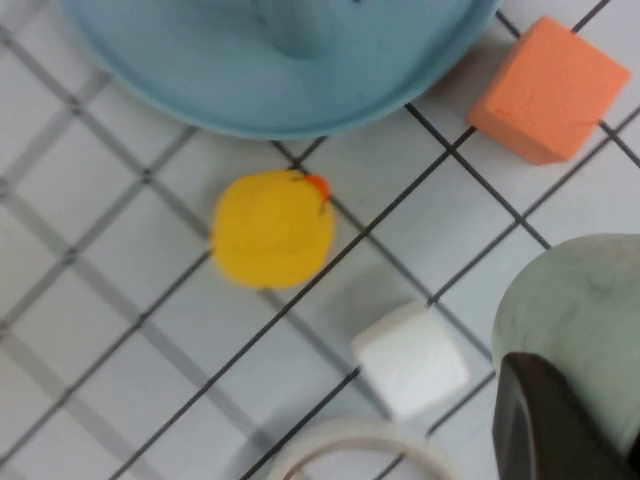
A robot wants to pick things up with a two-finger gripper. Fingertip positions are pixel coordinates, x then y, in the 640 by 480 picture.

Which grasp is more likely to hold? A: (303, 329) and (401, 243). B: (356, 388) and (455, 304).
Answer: B

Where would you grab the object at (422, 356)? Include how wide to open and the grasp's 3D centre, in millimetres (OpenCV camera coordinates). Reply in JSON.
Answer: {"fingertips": [[350, 383], [467, 314]], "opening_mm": 57, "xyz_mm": [36, 44, 257]}

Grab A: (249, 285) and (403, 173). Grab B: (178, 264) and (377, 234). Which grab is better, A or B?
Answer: B

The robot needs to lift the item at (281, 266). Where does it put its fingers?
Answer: [[199, 220], [349, 220]]

